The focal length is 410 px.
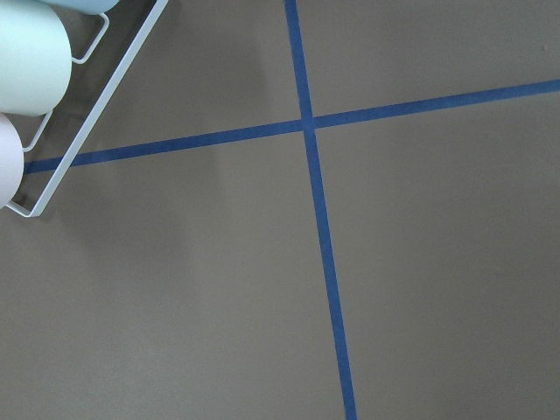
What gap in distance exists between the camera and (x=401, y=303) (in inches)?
13.92

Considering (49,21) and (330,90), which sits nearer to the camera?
(49,21)

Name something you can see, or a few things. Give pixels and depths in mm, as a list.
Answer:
- cup rack (65, 164): 344 mm

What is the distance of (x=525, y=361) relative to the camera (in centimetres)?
35.4

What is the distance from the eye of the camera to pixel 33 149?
0.350m

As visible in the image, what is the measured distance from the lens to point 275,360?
1.176ft

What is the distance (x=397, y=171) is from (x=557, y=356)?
21.5cm

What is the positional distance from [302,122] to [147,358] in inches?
9.75

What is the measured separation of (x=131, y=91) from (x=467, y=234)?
12.29 inches

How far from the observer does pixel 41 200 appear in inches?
13.57

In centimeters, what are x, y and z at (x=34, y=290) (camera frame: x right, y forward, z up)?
(-21.7, 35.9, -6.9)

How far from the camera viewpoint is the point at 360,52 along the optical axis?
13.48 inches

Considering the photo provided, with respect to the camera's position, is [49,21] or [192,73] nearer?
[49,21]

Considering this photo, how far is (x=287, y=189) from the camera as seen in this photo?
350 mm

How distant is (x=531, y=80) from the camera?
1.121ft

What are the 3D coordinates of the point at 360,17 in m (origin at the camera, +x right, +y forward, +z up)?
(0.067, 0.341, 0.164)

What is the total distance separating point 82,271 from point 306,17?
0.292 metres
